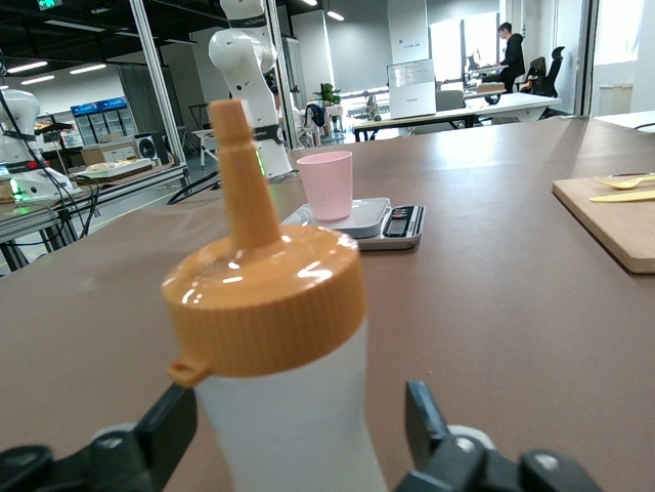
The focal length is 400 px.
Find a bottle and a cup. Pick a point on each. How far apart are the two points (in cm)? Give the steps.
Bottle: at (267, 302), depth ~ 8.6 cm
Cup: at (325, 173), depth ~ 51.4 cm
Offset in the image plane ~ 10.8 cm
Depth offset = 51.4 - 8.6 = 42.8 cm
Straight-line distance = sqrt(offset in the image plane**2 + depth offset**2) = sqrt(10.8**2 + 42.8**2) = 44.1 cm
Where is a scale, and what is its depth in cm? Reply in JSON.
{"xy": [381, 226], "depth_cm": 53.1}
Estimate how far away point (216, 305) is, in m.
0.09
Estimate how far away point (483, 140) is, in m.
1.29
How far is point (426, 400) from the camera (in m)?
0.14
